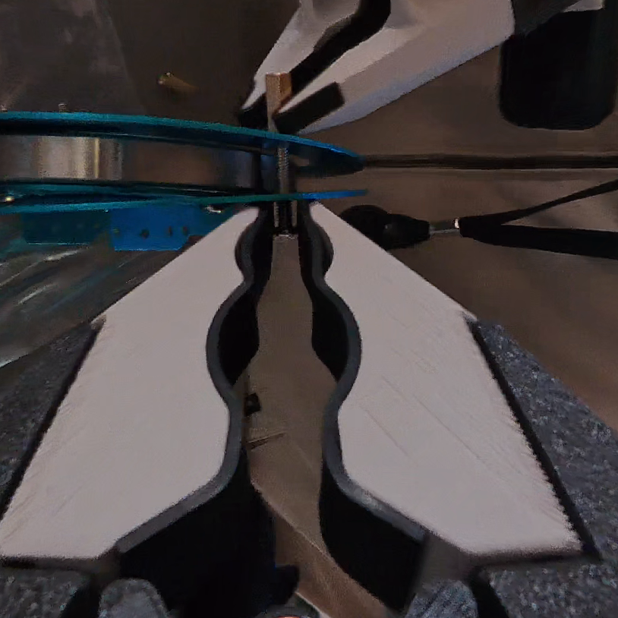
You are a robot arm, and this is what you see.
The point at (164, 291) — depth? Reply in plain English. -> In this image, the depth of the point at (164, 291) is roughly 10.0 cm.
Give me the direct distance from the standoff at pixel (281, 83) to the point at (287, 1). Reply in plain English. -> The distance separating the standoff at pixel (281, 83) and the point at (287, 1) is roughly 24.1 cm.
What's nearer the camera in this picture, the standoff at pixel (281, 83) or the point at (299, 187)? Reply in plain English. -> In the depth comparison of the standoff at pixel (281, 83) and the point at (299, 187), the closer one is the standoff at pixel (281, 83).
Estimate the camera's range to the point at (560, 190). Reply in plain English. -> Measured from the camera, the point at (560, 190) is 31.7 cm away.
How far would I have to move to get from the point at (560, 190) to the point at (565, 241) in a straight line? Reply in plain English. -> The point at (560, 190) and the point at (565, 241) sit about 2.8 cm from each other.
